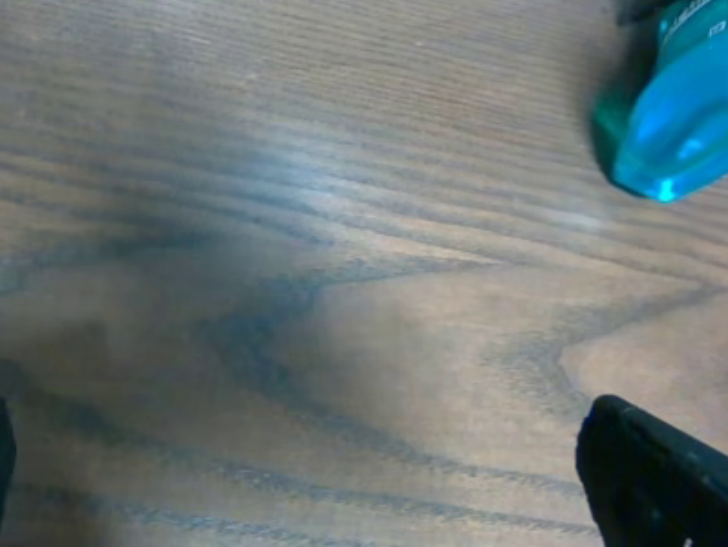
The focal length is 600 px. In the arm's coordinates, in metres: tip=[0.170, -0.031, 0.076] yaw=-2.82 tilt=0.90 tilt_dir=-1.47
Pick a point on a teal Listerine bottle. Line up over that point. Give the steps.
Teal Listerine bottle: pixel (716, 101)
Spot straight below the gripper: (205, 451)
Gap right in the picture ≈ 0.168 m
Gap up in the picture ≈ 0.118 m
Picture right, in the arm's axes = (cos(yaw), sin(yaw)) = (cos(-2.82), sin(-2.82)) = (-0.949, -0.316)
Picture up, in the arm's axes = (-sin(yaw), cos(yaw)) = (0.316, -0.949)
Move = gap right × picture right + gap up × picture up = 0.168 × (-0.949, -0.316) + 0.118 × (0.316, -0.949) = (-0.122, -0.165) m
Target = tip + move = (0.170, -0.031) + (-0.122, -0.165) = (0.048, -0.196) m
Length of the move = √((-0.122)² + (-0.165)²) = 0.205 m
Lined up to begin with (within 0.02 m)? 0.205 ≥ 0.02, so no
